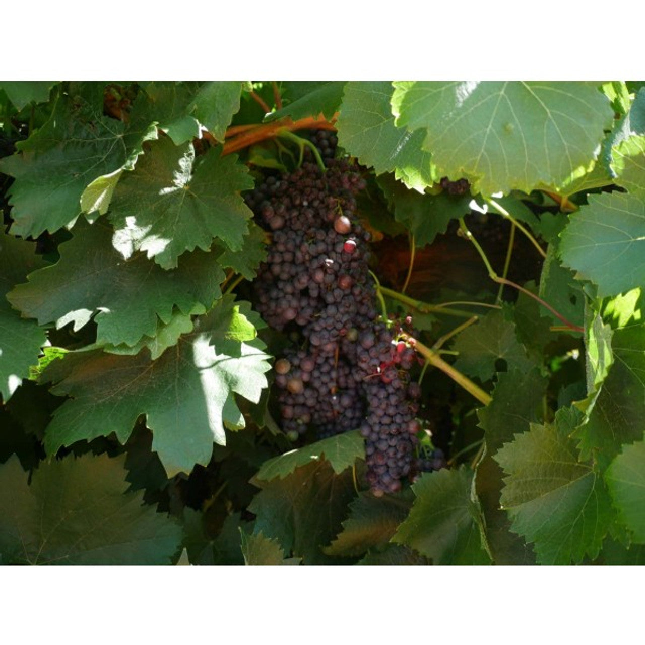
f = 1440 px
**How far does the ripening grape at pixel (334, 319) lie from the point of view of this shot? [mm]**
Looks like 911 mm.

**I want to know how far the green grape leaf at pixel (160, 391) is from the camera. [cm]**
85.7 cm, roughly.

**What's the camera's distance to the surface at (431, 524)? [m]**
Somewhere near 0.925 m.

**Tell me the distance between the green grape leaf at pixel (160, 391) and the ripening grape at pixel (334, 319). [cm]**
Close to 12.4 cm.

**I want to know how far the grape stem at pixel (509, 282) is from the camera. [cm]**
Roughly 98.8 cm.

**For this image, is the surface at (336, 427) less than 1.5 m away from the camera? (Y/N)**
Y

